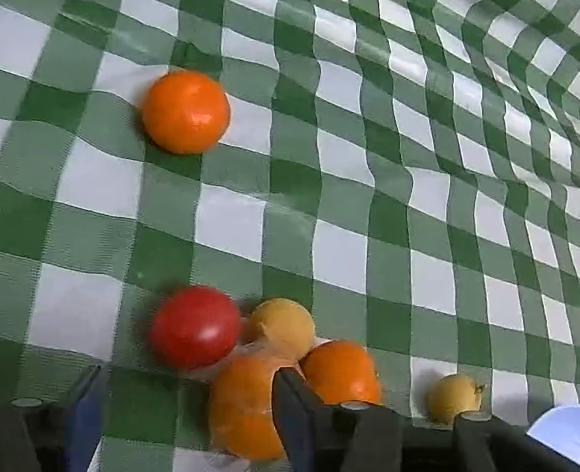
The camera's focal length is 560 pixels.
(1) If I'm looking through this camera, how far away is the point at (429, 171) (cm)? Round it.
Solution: 34 cm.
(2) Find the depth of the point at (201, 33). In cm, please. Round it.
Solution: 29 cm.
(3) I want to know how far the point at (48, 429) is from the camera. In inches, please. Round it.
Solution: 3 in.
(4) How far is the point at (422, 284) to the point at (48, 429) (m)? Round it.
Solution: 0.24 m.
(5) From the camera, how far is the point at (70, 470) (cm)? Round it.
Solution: 9 cm.
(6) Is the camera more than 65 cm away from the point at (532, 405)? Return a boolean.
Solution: False
